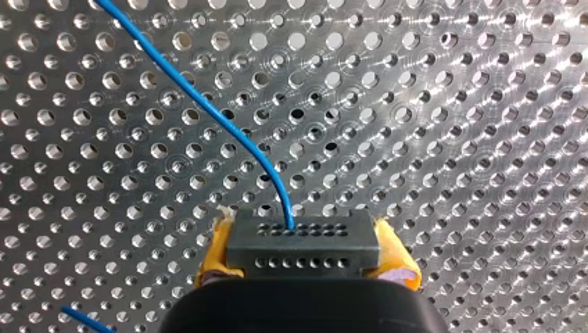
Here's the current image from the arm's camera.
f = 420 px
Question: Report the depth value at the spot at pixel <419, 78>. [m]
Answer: 0.229

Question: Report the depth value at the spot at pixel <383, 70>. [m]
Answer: 0.227

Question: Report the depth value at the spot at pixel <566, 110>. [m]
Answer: 0.237

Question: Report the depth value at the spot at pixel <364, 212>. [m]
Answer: 0.128

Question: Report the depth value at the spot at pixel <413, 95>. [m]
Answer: 0.233

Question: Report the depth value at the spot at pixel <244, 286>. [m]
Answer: 0.081

